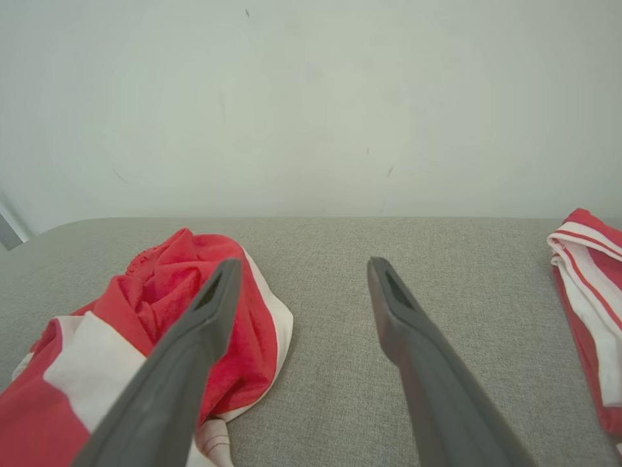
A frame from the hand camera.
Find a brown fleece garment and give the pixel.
The camera can't see the brown fleece garment from here.
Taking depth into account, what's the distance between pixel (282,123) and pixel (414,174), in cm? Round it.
22 cm
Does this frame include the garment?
yes
